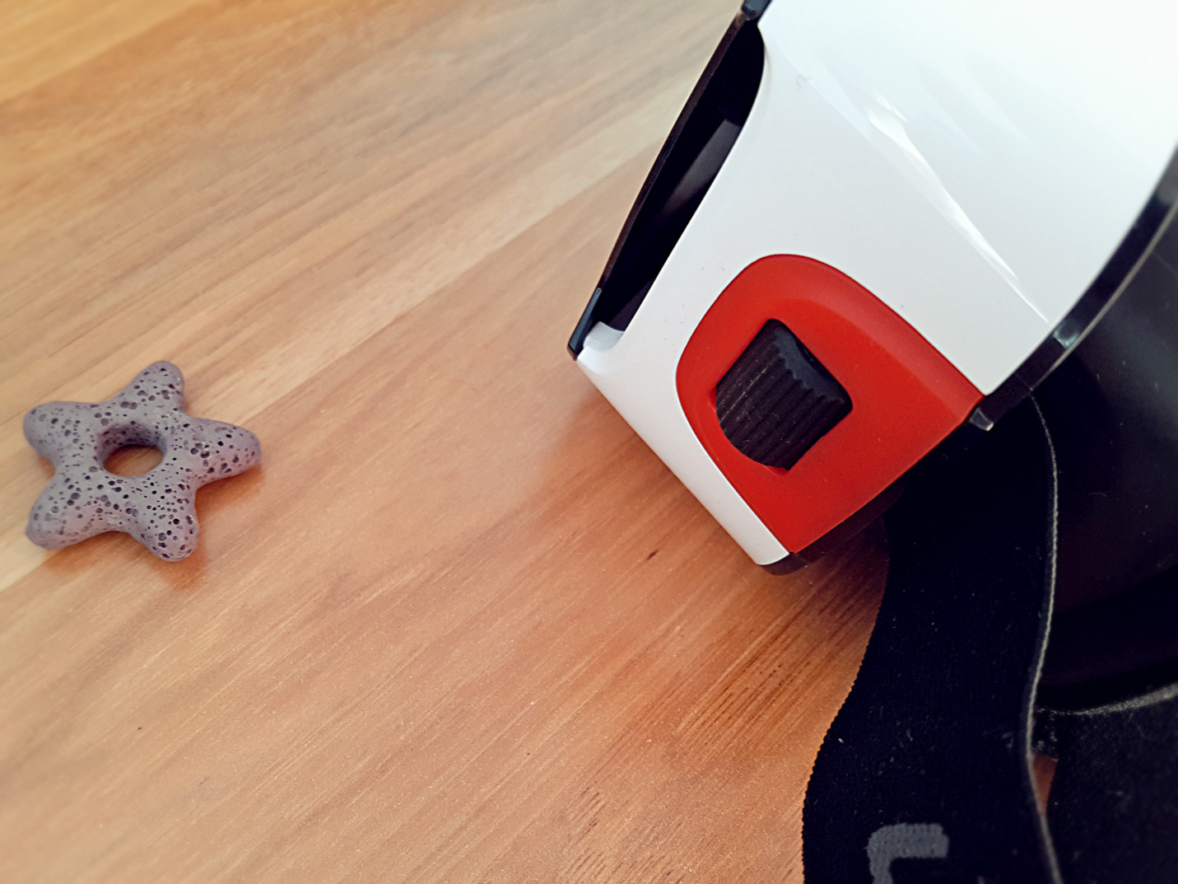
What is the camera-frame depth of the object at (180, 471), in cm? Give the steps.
Edge pixels: (28, 443), (259, 443)
True span parallel to the image plane ≈ 4.4 cm
Apparent span = 259 − 28 = 231 px
Focal length ≈ 1050 px
Depth = focal length × true span / apparent span = 1050 × 4.4 / 231 = 20.0 cm
